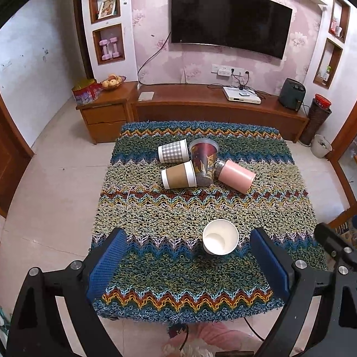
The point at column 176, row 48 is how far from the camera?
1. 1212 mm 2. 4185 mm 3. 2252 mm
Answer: 1. 1212 mm
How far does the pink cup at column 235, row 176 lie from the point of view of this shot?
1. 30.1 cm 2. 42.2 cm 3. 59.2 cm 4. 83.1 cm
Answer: 2. 42.2 cm
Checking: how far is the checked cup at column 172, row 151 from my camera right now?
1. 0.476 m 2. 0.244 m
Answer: 1. 0.476 m
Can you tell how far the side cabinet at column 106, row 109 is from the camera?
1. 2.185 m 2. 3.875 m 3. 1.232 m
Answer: 3. 1.232 m
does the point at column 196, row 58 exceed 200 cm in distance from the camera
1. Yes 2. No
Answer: 2. No
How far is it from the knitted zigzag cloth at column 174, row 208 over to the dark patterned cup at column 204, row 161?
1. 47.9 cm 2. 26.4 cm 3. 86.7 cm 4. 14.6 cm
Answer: 4. 14.6 cm
